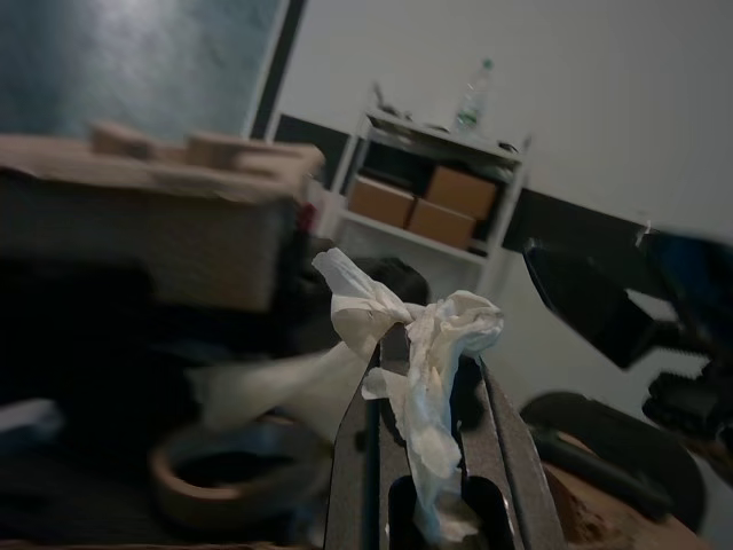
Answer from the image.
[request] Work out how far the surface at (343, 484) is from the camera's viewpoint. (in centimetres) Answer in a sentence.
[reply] From where the picture was taken, the surface at (343, 484) is about 6.4 cm away.
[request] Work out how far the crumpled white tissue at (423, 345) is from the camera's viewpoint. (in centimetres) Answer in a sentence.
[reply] From where the picture was taken, the crumpled white tissue at (423, 345) is about 8.3 cm away.
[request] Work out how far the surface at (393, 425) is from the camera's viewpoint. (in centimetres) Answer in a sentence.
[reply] From where the picture was taken, the surface at (393, 425) is about 7.1 cm away.
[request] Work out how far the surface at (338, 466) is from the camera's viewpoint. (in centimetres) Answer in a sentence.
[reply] From where the picture was taken, the surface at (338, 466) is about 6.7 cm away.
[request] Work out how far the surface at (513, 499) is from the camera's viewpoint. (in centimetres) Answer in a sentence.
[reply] From where the picture was taken, the surface at (513, 499) is about 6.1 cm away.
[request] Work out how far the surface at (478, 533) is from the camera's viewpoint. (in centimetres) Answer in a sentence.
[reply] From where the picture was taken, the surface at (478, 533) is about 6.4 cm away.
